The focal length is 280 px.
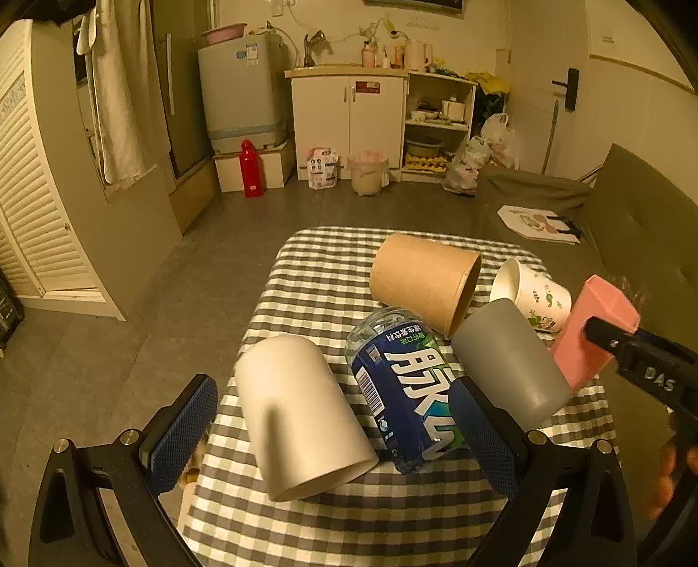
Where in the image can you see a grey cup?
(512,360)

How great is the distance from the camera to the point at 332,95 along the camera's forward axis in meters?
1.468

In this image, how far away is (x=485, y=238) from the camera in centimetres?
93.8

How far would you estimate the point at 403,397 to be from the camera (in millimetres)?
154

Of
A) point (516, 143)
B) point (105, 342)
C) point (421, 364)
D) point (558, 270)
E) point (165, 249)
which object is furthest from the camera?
point (516, 143)

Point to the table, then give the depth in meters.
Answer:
(343, 525), 0.138 meters

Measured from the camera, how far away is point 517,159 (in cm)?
150.8

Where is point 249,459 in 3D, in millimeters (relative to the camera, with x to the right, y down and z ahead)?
(-73, 131, 171)

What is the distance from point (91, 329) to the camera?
0.832 metres

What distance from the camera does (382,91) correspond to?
1445 millimetres

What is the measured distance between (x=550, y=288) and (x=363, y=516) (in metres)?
0.269

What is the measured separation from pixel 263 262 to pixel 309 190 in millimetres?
771

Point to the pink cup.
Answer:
(577, 350)

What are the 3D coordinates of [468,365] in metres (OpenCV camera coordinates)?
(0.097, 0.065, 0.205)

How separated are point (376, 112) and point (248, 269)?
4.124 feet

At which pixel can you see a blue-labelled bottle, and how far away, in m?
(402, 392), 0.156 m

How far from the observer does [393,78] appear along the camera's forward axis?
138.3 centimetres

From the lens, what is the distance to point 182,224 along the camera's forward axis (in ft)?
4.510

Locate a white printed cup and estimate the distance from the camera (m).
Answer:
(535, 295), 0.234 m

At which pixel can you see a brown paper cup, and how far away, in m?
(425, 281), 0.228 m

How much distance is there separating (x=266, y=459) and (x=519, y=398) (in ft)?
0.550

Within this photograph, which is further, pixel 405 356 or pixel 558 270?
pixel 558 270

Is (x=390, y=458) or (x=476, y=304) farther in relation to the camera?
(x=476, y=304)
